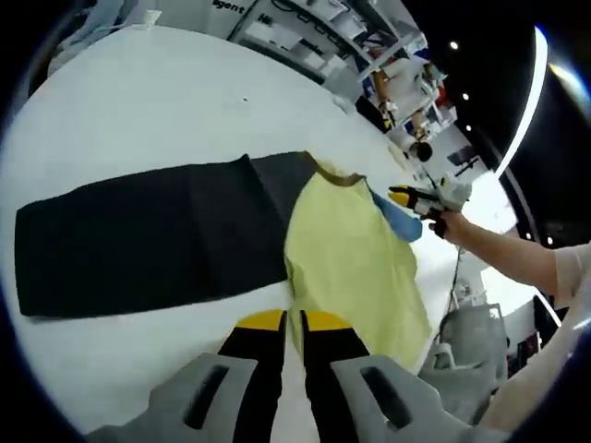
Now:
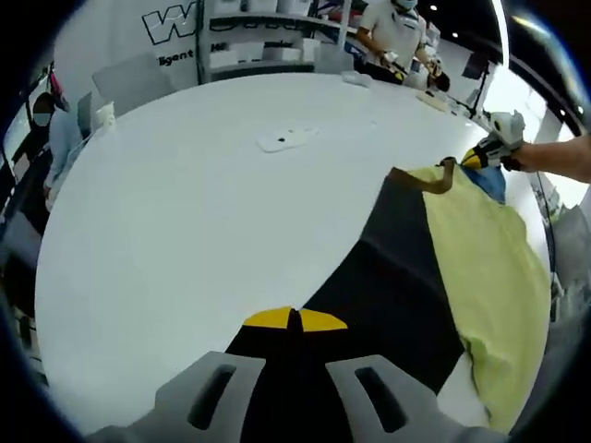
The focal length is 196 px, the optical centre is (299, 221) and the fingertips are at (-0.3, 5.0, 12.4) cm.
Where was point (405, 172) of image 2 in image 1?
[313, 157]
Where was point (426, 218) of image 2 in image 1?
[306, 183]
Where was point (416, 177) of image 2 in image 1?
[318, 163]
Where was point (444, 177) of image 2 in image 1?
[344, 178]
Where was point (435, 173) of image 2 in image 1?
[337, 171]
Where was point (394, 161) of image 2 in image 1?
[313, 151]
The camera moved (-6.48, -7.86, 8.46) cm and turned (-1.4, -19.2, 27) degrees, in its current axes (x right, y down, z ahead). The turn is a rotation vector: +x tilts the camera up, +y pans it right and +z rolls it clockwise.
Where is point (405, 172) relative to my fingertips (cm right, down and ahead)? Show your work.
Same point in image 1: (313, 157)
Lens distortion: too large to triangulate
Estimated depth ≈ 23.0 cm
Right of the camera ≈ 14.3 cm
Down from the camera ≈ -6.6 cm
From the fingertips = (right, down, depth) - fingertips = (14.3, -6.6, 23.0) - (-0.3, 5.0, 12.4) = (14.6, -11.6, 10.6) cm
Is that point where the fingertips would close? no
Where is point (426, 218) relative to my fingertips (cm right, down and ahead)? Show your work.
Same point in image 1: (306, 183)
Lens distortion: too large to triangulate
Estimated depth ≈ 18.2 cm
Right of the camera ≈ 13.8 cm
Down from the camera ≈ -0.3 cm
From the fingertips = (right, down, depth) - fingertips = (13.8, -0.3, 18.2) - (-0.3, 5.0, 12.4) = (14.1, -5.3, 5.8) cm
Is that point where the fingertips would close? no
